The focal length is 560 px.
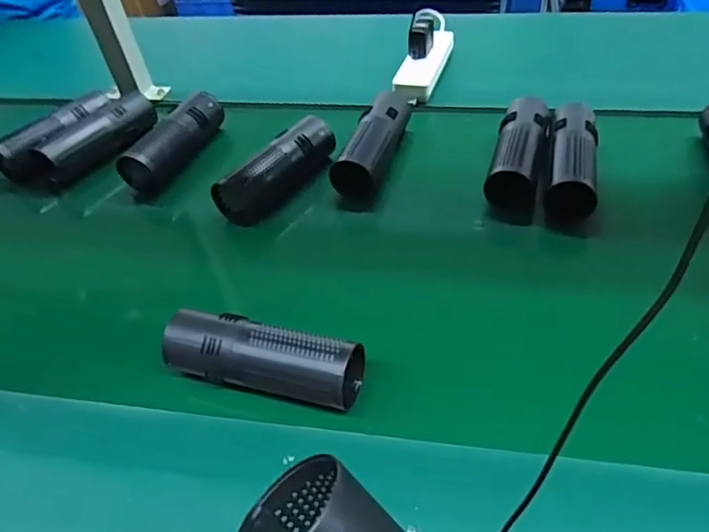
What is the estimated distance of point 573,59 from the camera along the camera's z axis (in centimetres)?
144.3

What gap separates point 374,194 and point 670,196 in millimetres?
342

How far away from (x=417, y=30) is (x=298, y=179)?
0.32 m

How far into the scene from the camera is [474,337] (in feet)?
2.15

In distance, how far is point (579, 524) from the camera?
0.36 m

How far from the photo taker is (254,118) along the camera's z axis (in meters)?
0.87

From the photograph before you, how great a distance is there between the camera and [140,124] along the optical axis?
817 millimetres

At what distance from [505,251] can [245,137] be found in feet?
1.46

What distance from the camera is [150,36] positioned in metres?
0.93

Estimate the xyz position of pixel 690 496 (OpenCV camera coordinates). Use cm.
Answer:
(23.3, 16.0, 37.2)

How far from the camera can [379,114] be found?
704 millimetres

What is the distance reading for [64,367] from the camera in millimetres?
999

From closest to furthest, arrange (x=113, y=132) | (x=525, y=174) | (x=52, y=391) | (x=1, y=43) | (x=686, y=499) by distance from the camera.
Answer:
(x=686, y=499), (x=525, y=174), (x=113, y=132), (x=52, y=391), (x=1, y=43)

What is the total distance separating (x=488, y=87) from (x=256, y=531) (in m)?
1.48

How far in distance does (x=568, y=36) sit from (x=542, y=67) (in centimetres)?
9.6

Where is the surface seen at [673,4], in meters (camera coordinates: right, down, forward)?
(0.930, -0.760, 1.571)

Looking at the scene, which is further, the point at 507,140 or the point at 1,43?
the point at 1,43

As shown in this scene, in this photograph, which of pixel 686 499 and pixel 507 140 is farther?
pixel 507 140

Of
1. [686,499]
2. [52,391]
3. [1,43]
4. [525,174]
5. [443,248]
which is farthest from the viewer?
[1,43]

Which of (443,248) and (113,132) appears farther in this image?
(113,132)

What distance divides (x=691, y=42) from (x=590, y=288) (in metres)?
1.03

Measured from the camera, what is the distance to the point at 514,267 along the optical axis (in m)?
0.64

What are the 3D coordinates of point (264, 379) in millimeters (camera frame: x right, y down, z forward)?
(-71, 91, 450)
